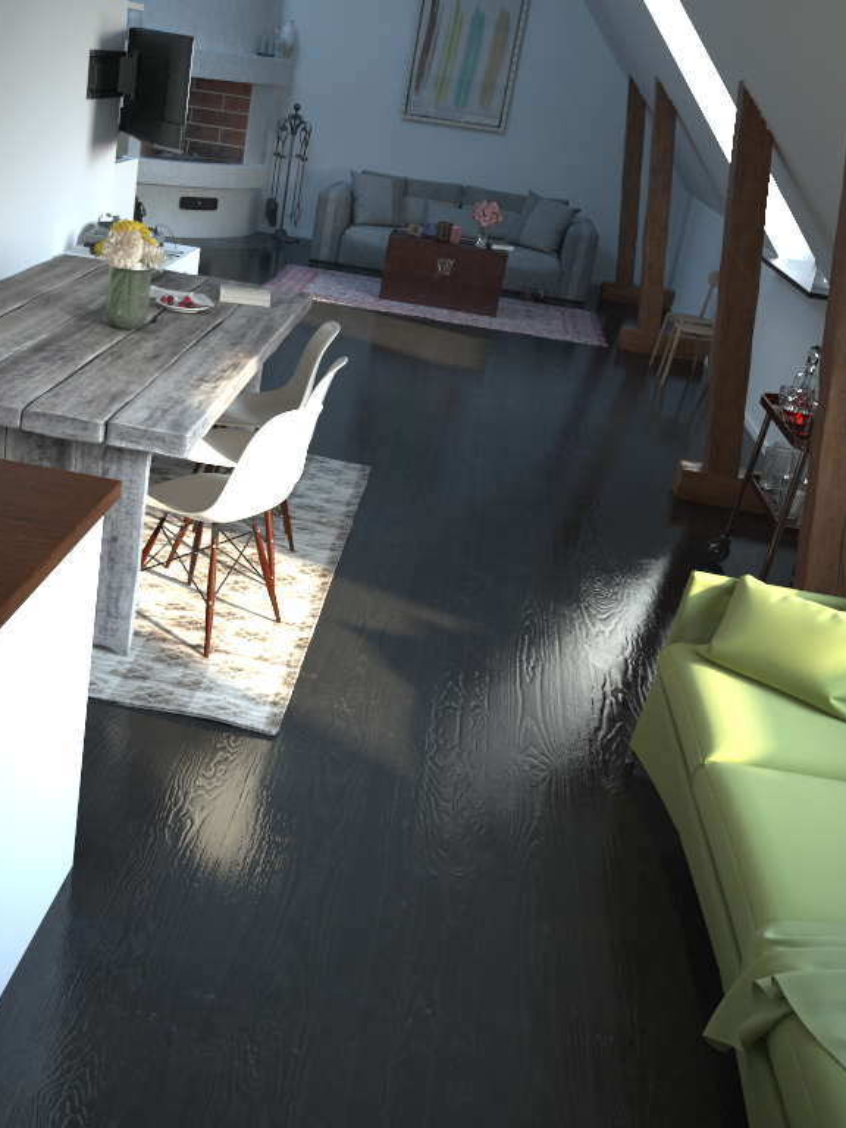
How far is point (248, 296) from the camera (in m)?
5.308
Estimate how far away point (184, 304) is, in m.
4.969
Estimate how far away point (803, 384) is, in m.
4.728
